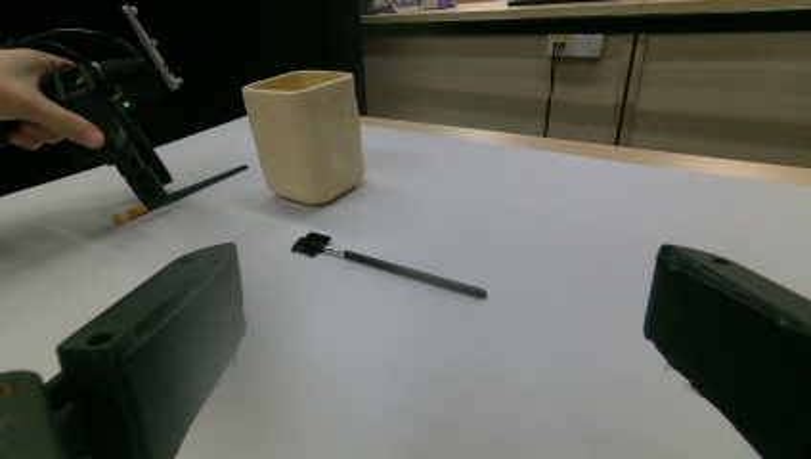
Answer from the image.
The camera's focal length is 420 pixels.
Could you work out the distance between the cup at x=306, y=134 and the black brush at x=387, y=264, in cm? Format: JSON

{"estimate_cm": 14.0}

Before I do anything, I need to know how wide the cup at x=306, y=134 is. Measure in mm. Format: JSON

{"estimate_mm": 98}

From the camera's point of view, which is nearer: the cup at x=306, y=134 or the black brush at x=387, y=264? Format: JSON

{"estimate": "black brush"}

